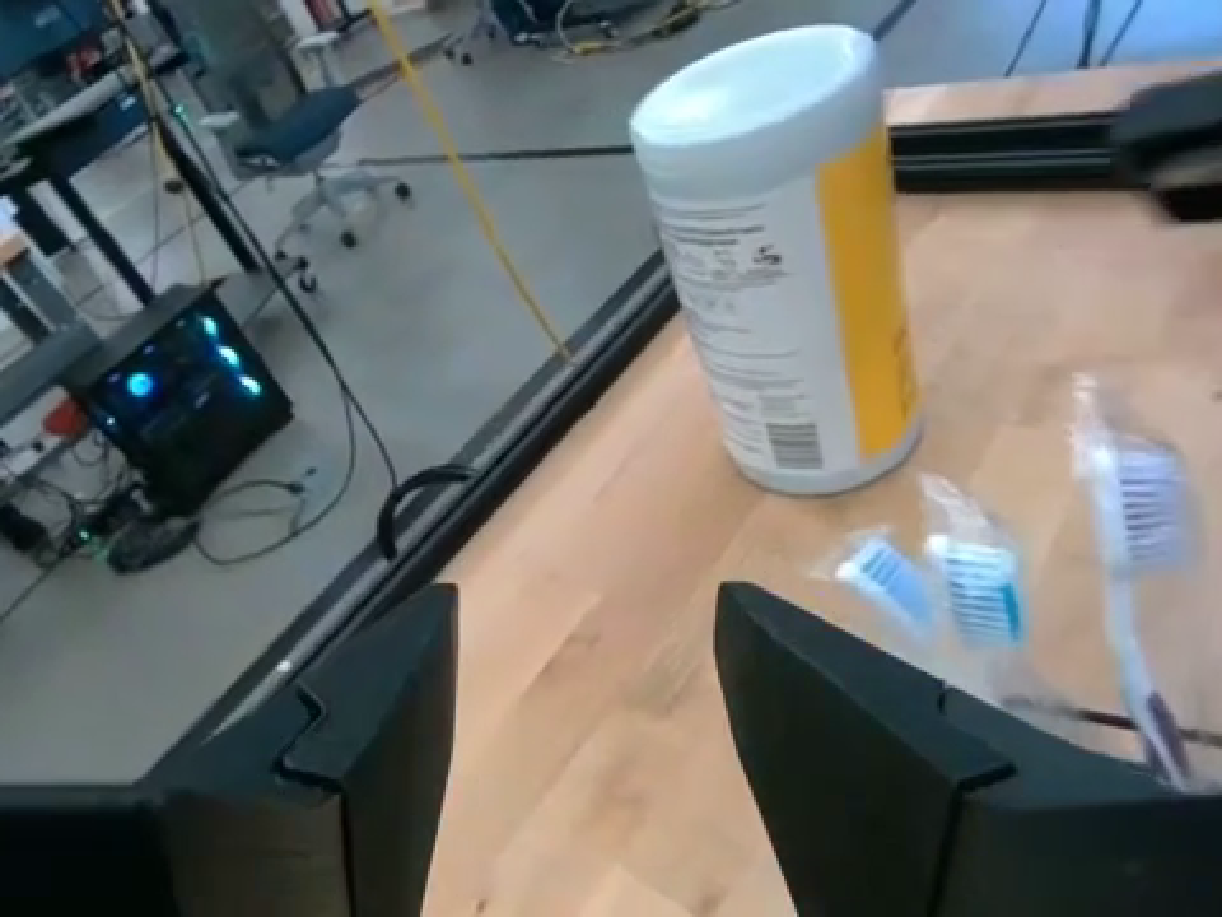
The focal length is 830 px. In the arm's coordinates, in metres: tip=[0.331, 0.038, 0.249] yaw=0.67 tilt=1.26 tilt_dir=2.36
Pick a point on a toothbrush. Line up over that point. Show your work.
Toothbrush: at (1136, 472)
Spot straight below the gripper: below the image
Gap right in the image ≈ 0.110 m
Gap up in the image ≈ 0.066 m
Image right, in the arm's axes = (cos(yaw), sin(yaw)) = (cos(0.67), sin(0.67)) = (0.784, 0.621)
Image up, in the arm's axes = (-sin(yaw), cos(yaw)) = (-0.621, 0.784)
Move = gap right * image right + gap up * image up = 0.110 * (0.784, 0.621) + 0.066 * (-0.621, 0.784) = (0.045, 0.120) m
New position = tip + move = (0.331, 0.038) + (0.045, 0.120) = (0.376, 0.158) m
Distance to move = sqrt(0.045^2 + 0.120^2) = 0.128 m
Lined up already (within 0.02 m)? 0.128 >= 0.02, so no
